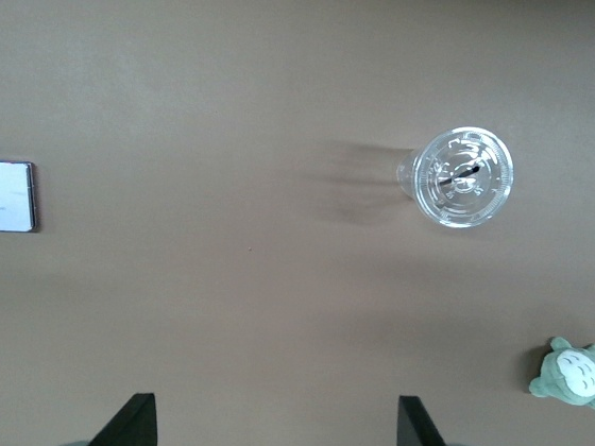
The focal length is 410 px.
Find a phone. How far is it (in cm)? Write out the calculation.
Pixel: (1, 194)
Edges: (2, 160), (2, 230)
Size in the image = 230 - 160 = 70 px
Actual size: about 8.6 cm
Depth = focal length * actual size / size in the image = 410 * 8.6 / 70 = 50.4 cm
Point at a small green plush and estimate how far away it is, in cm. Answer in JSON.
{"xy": [573, 375], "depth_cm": 54.9}
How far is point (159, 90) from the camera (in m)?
0.498
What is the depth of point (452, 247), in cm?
56.3
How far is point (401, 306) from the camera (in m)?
0.578
